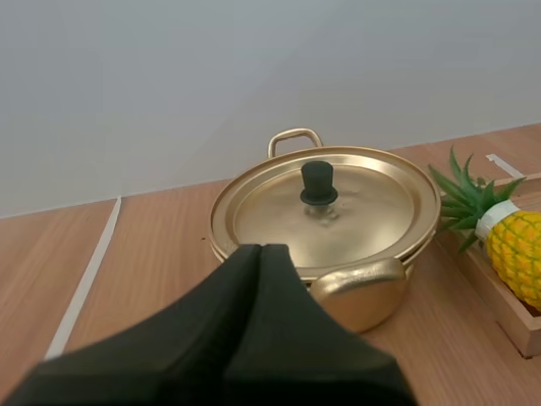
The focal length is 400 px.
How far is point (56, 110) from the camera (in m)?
0.427
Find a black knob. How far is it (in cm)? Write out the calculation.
Pixel: (320, 193)
Opposite edges: (319, 161), (319, 205)
Size in the image = 205 - 161 = 44 px
True size ≈ 3.1 cm
Distance = focal length × true size / size in the image = 400 × 3.1 / 44 = 28.2 cm
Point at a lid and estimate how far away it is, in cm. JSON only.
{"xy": [344, 205], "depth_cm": 28.4}
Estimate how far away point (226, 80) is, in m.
0.445
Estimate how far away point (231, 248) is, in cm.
25.9
